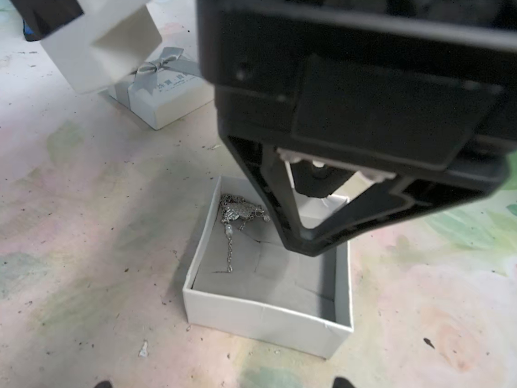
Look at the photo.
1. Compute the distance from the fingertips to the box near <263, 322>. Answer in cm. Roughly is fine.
5cm.
